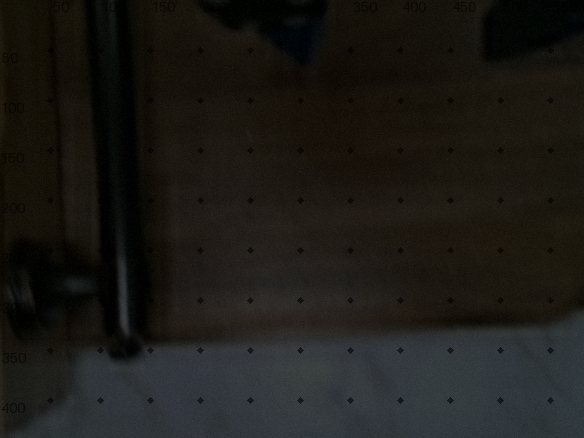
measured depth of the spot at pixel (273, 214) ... 38.8 centimeters.
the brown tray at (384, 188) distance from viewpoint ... 38.8 centimeters.
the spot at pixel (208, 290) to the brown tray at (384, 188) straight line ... 11.7 centimeters.
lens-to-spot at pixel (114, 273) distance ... 31.6 centimeters.
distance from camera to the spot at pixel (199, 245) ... 38.7 centimeters.
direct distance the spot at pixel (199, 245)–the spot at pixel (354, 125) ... 11.4 centimeters.
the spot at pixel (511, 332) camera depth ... 39.4 centimeters.
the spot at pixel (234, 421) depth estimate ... 39.4 centimeters.
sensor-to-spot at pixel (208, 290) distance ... 38.5 centimeters.
